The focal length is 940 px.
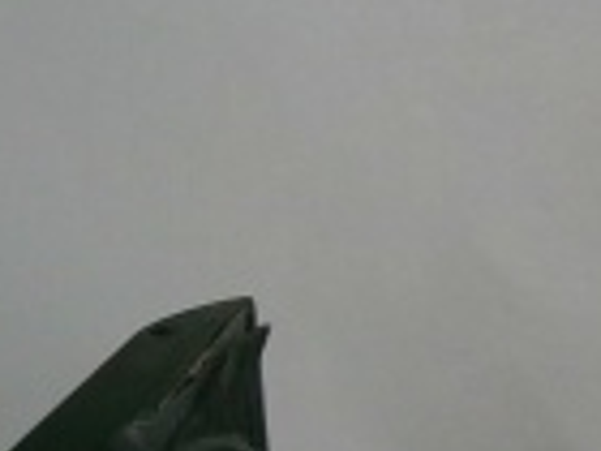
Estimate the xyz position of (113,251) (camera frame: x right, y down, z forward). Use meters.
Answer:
(-0.037, 0.006, 0.207)

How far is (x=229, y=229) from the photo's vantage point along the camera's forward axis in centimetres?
20.4

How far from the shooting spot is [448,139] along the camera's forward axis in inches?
8.04

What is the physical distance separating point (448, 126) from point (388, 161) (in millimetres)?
15

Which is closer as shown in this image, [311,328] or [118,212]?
[311,328]

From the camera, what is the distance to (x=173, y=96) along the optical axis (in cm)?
22.5

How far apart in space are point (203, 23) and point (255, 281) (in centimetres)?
7.1

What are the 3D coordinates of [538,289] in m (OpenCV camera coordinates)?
(0.047, 0.013, 0.182)

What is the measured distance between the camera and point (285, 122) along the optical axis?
215 mm

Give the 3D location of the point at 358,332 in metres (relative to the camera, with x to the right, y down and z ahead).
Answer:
(0.012, 0.021, 0.185)

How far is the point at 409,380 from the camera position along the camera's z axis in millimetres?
178

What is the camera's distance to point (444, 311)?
0.18 m

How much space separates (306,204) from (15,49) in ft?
0.28

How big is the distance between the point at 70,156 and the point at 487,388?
0.11 m

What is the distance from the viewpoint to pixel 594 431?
0.540ft

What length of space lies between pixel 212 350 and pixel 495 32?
0.489 ft

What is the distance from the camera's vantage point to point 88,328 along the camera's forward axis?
19.8cm

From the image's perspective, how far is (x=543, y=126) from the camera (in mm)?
201

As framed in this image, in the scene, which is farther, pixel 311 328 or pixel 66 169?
pixel 66 169

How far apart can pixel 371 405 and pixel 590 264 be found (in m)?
0.05
